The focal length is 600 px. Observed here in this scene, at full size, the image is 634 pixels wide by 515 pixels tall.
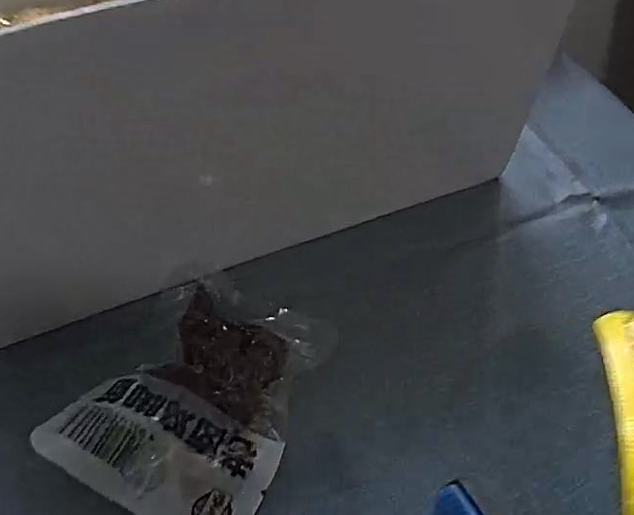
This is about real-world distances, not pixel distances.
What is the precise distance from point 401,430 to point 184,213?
0.342 ft

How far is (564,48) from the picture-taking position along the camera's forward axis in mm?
662

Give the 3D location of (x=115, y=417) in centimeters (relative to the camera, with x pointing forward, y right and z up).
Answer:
(17.8, -6.3, -5.1)

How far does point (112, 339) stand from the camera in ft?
0.660

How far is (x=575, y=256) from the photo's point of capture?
0.273 m

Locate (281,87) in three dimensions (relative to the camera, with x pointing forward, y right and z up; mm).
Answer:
(174, -9, 51)

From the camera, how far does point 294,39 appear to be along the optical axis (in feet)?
0.532

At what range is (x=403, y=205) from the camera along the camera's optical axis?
0.873ft

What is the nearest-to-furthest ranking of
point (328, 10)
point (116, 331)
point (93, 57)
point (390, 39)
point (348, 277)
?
point (93, 57) → point (328, 10) → point (390, 39) → point (116, 331) → point (348, 277)

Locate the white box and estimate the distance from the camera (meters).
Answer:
[166, 182], 0.177 meters

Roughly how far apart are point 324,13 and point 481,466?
0.510 feet

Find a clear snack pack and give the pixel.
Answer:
(181, 427)

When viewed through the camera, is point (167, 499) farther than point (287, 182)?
No

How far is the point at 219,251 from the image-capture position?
217mm

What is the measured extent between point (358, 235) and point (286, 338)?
0.062 metres

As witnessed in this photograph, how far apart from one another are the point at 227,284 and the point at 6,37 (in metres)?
0.131

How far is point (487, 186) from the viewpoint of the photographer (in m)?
0.292

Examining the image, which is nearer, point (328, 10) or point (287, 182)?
point (328, 10)

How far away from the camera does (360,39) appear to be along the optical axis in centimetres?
17.6
